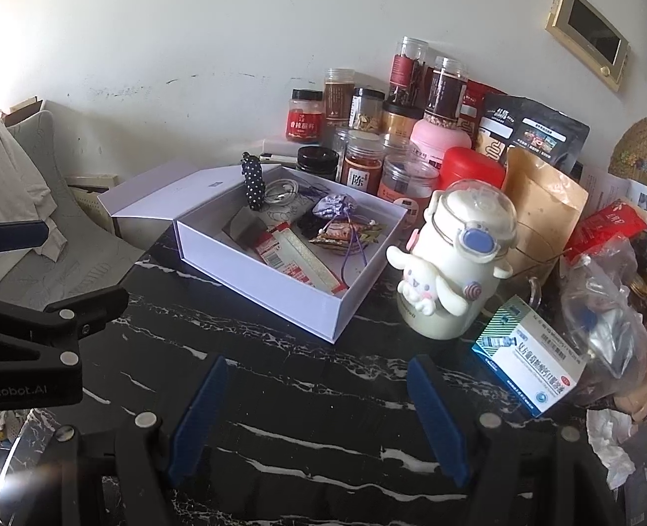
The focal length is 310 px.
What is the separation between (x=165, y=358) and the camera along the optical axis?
258mm

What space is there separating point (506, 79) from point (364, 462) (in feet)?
2.258

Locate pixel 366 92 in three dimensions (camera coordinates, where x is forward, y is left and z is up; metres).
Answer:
(0.490, -0.080, 0.312)

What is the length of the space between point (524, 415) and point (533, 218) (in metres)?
0.258

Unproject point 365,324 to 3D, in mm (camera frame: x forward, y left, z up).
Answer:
(328, -46, -67)

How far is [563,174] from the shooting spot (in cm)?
29.9

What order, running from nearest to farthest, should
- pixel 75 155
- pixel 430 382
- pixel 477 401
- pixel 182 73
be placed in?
1. pixel 430 382
2. pixel 477 401
3. pixel 182 73
4. pixel 75 155

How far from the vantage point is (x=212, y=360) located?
99mm

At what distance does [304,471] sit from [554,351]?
0.843 feet

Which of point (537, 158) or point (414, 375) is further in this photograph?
point (537, 158)

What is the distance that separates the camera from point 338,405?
9.79 inches

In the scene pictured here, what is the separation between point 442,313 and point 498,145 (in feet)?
1.102

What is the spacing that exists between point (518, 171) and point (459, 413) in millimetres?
396

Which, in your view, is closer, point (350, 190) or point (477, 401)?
point (477, 401)

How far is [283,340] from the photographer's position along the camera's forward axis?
0.975 feet

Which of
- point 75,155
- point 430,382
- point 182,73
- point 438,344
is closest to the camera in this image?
point 430,382

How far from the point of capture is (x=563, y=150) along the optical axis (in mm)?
310

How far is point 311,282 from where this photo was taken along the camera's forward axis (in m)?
0.338

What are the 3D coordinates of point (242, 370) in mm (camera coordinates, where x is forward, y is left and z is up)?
(264, 75, -100)

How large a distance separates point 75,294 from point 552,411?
100.2cm

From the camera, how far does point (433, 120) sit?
445 millimetres

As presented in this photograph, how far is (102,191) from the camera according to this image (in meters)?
0.780
